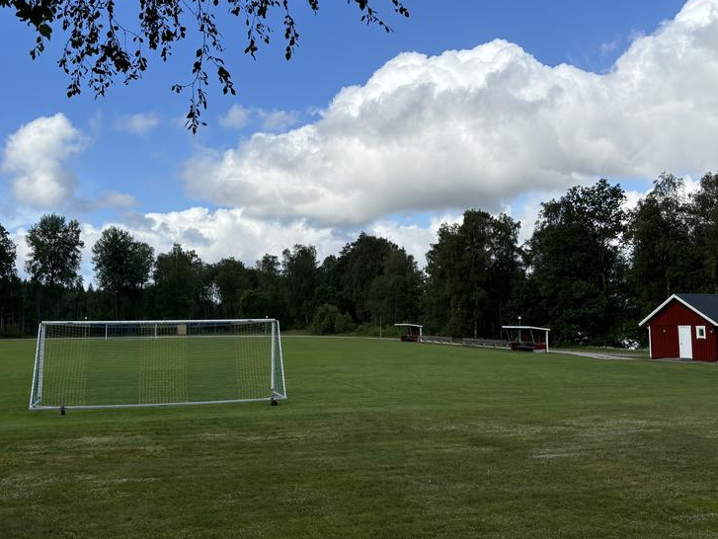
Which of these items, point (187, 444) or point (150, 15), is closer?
point (150, 15)

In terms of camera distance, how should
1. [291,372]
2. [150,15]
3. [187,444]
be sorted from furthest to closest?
1. [291,372]
2. [187,444]
3. [150,15]

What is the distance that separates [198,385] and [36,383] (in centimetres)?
591

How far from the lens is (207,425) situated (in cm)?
1403

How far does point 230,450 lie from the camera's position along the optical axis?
11.1m

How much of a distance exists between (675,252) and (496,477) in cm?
6224

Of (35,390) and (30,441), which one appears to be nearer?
(30,441)

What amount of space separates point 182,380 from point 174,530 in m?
21.0

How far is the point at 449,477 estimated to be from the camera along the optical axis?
9129mm

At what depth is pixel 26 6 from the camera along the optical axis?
5.86 metres

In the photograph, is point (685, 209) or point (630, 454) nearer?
point (630, 454)

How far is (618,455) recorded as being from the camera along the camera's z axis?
411 inches

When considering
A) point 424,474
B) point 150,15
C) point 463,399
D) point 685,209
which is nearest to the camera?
point 150,15

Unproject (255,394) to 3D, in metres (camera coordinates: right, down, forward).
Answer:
(-3.31, 3.97, 22.69)

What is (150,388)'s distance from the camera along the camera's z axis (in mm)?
24657

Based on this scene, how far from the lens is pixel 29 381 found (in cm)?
2702

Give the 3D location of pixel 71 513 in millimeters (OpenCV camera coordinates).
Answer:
(-3040, 2582, 7531)

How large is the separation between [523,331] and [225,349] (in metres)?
39.2

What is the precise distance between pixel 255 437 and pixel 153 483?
11.8 ft

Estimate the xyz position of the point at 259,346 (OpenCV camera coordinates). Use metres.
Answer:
(-6.80, 5.27, 48.38)

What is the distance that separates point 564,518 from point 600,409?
9820 mm

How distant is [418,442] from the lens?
1172 cm

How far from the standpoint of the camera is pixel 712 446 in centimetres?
1114
